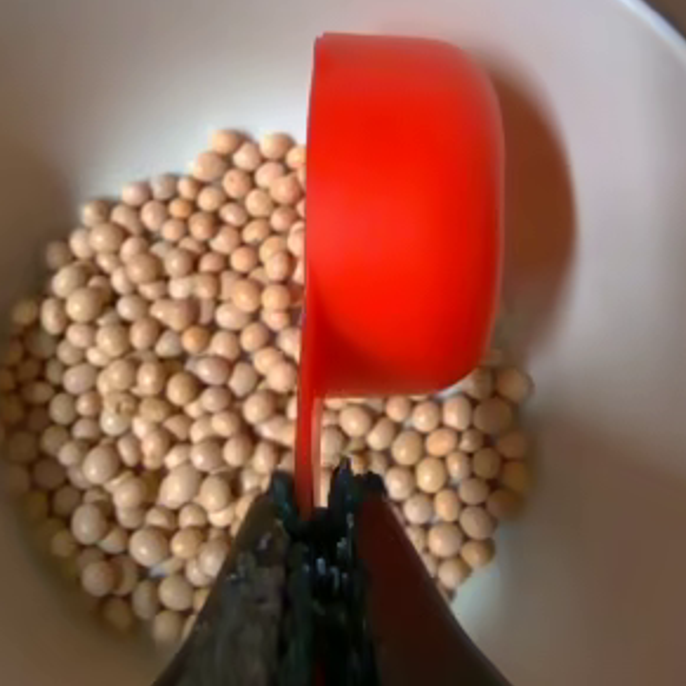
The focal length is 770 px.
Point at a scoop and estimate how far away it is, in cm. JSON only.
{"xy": [404, 116], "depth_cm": 11.5}
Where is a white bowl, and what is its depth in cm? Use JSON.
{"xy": [104, 34], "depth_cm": 14.4}
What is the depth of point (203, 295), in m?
0.167
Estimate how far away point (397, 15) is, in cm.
14.1
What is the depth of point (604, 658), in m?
0.126
